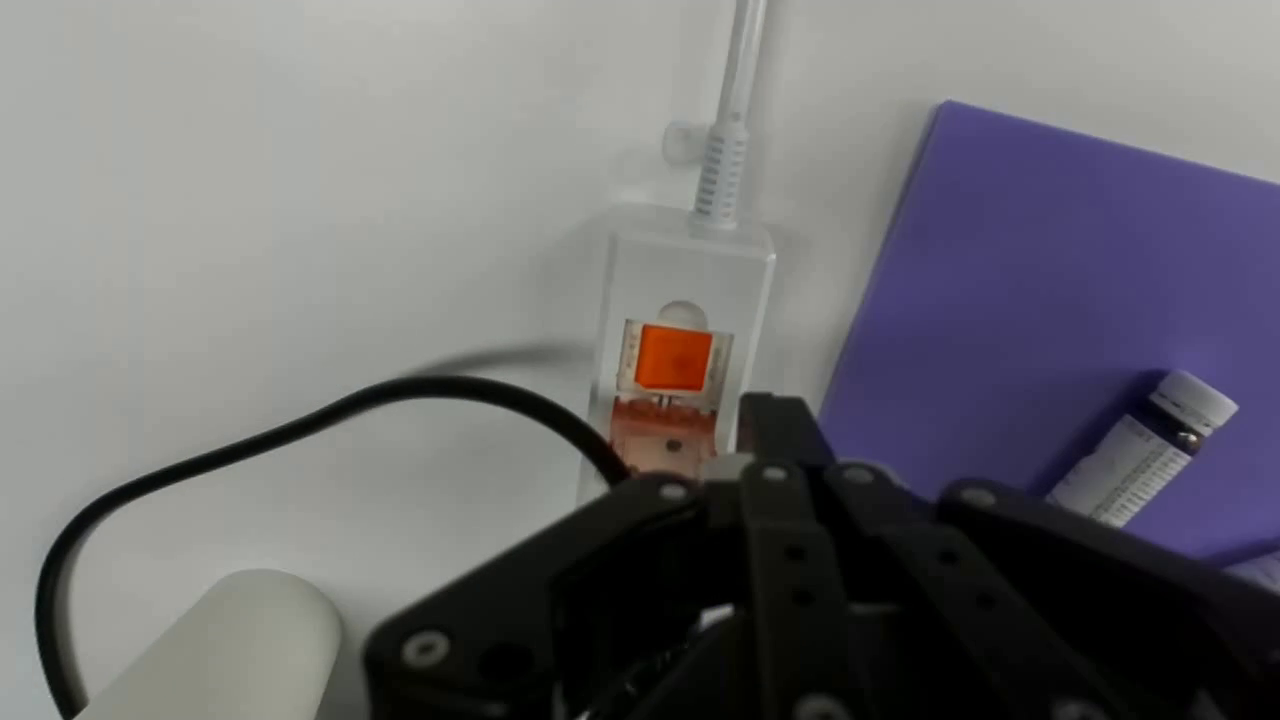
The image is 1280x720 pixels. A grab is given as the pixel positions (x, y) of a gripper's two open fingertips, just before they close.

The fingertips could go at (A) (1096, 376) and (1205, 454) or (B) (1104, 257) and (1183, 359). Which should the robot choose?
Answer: A

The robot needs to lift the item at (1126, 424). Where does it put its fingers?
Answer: [[1047, 523], [1245, 359]]

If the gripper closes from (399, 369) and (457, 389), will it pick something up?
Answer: No

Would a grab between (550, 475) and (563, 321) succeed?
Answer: Yes

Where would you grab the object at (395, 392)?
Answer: [[460, 338], [481, 417]]

